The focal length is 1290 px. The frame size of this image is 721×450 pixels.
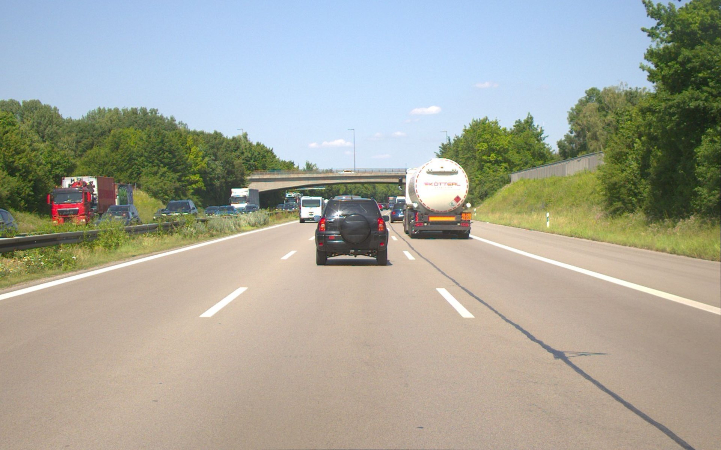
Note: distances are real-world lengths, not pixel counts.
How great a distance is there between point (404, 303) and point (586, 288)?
17.1 ft

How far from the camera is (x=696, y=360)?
1254cm

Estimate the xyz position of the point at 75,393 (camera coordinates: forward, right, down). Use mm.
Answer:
(10211, -2245, 1363)

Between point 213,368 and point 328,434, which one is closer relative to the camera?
point 328,434

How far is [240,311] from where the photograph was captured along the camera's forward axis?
59.4 feet

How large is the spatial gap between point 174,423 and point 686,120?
46094mm

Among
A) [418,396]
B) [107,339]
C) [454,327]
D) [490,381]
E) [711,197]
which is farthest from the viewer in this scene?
[711,197]

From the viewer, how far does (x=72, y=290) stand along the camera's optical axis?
22.1 meters

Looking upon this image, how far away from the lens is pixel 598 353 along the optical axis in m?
13.3

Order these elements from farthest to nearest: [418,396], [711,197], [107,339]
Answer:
[711,197] → [107,339] → [418,396]

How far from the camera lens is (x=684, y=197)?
5649 cm

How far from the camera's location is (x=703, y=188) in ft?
174

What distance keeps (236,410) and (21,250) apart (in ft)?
68.0

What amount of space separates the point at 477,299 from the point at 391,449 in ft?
41.2

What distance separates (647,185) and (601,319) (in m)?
48.6

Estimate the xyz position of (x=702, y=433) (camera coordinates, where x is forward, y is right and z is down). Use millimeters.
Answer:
(8639, 2310, 1425)

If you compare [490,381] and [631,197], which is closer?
[490,381]

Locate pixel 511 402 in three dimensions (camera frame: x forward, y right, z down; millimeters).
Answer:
(9883, 1177, 1393)

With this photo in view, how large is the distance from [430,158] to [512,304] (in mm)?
34181

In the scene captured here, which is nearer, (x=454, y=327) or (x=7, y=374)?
(x=7, y=374)

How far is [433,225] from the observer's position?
52.9 m

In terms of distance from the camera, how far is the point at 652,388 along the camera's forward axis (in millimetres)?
10762

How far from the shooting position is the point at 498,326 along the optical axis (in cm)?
1598
